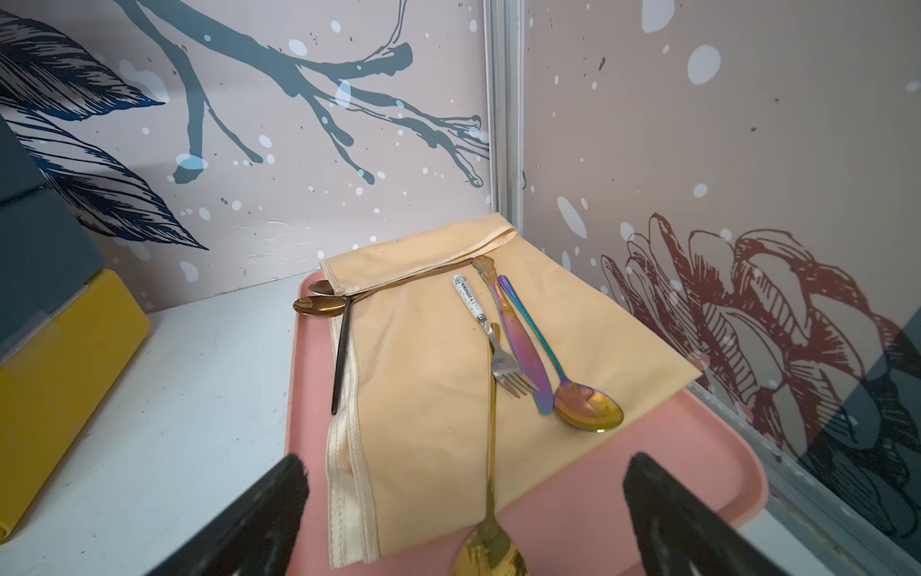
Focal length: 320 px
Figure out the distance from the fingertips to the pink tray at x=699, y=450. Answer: Approx. 18.8 cm
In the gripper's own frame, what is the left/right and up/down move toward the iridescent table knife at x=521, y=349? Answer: 5.0 cm to the right and 8.4 cm down
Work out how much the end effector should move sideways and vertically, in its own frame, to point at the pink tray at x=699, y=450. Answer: 14.7 cm to the right and 8.8 cm down
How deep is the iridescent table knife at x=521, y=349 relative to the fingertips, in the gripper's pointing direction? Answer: Approx. 16.6 cm
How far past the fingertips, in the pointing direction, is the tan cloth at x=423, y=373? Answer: Approx. 14.6 cm
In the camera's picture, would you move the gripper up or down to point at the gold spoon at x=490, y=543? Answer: Down
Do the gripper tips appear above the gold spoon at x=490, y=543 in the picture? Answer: Yes
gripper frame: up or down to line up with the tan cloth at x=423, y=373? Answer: Down
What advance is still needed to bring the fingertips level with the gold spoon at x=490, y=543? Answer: Approx. 3.2 cm
